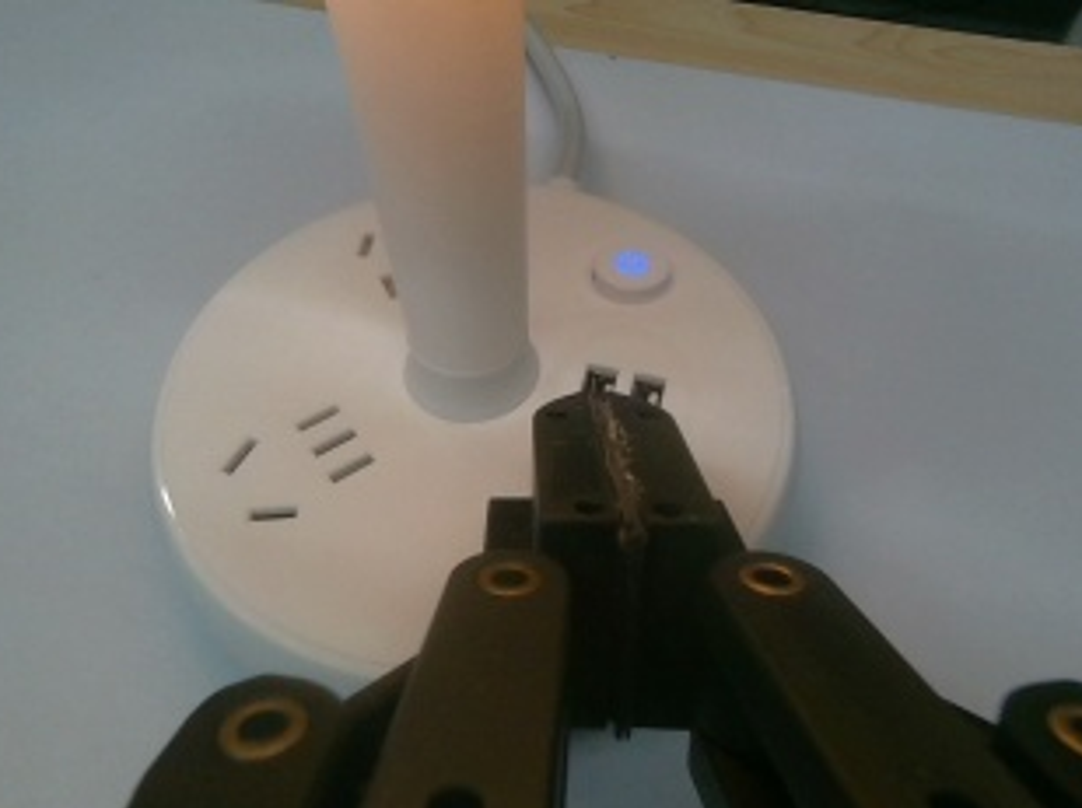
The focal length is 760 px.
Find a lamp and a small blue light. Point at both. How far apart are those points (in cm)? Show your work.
Lamp: pixel (481, 288), depth ≈ 11.3 cm
Small blue light: pixel (632, 260), depth ≈ 15.4 cm
Gap in the image plane ≈ 3.1 cm
Depth gap = 15.4 - 11.3 = 4.1 cm
Distance = √(gap in the image plane² + depth gap²) = √(3.1² + 4.1²) = 5.1 cm
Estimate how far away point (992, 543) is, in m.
0.152
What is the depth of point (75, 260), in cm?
20.3
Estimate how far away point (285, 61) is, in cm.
26.5
